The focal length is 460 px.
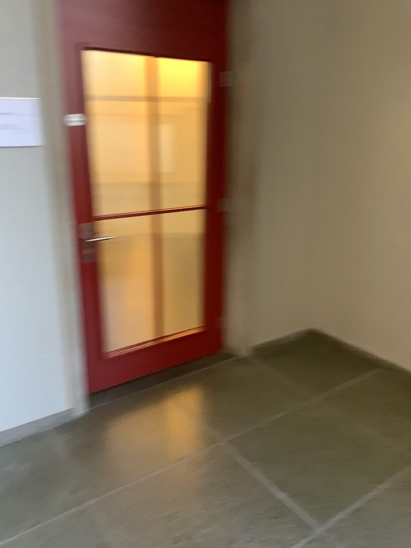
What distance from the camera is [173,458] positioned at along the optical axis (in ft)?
7.52

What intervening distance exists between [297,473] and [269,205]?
1770mm

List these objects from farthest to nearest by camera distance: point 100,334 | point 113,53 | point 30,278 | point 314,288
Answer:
point 314,288 → point 100,334 → point 113,53 → point 30,278

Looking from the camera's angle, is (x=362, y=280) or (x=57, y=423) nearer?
(x=57, y=423)

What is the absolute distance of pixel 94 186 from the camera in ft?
8.40

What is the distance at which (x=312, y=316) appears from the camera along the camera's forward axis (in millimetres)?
3566

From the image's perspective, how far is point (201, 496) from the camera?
80.9 inches

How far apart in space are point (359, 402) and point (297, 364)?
56 cm

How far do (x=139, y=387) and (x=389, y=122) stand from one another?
89.4 inches

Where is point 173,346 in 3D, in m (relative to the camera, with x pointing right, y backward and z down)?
(-0.22, -3.18, 0.55)

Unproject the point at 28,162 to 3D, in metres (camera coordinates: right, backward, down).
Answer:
(-0.84, -2.15, -0.50)

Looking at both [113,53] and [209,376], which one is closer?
[113,53]

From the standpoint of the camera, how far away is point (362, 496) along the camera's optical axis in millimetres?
2059

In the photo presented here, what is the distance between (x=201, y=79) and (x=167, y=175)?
62cm

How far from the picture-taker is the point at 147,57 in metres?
2.56

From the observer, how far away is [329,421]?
8.53 ft

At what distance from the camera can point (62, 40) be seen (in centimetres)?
227

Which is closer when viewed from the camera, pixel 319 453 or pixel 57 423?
pixel 319 453

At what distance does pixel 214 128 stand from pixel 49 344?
165 centimetres

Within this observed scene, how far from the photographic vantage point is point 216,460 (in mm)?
2285

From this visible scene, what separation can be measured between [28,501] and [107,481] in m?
0.35

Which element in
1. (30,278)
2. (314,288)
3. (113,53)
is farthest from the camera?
(314,288)

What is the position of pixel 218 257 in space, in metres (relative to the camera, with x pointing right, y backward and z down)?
(0.09, -3.15, -0.08)
